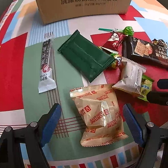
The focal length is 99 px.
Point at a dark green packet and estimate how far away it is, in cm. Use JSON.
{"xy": [85, 54], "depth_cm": 15.6}
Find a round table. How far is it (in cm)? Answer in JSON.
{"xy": [9, 72], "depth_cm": 15.3}
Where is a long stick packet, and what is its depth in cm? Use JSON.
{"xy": [46, 63], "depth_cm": 14.9}
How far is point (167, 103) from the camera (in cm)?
9.5
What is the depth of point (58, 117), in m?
0.105
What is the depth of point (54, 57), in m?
0.170
